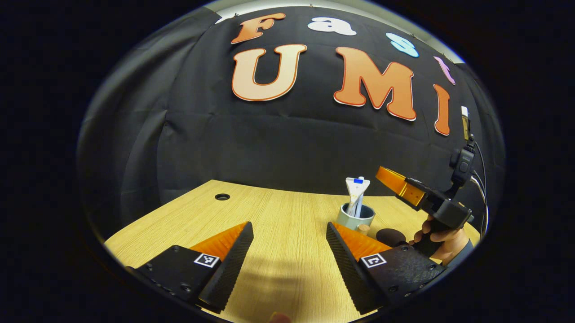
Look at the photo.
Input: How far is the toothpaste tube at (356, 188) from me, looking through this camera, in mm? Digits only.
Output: 290
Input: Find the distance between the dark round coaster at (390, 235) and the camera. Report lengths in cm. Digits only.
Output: 28.5
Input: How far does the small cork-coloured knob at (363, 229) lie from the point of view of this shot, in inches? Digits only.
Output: 9.5
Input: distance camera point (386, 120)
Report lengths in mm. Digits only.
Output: 448
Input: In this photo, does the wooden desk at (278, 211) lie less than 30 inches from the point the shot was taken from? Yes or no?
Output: Yes.
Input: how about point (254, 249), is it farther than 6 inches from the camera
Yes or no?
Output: Yes.
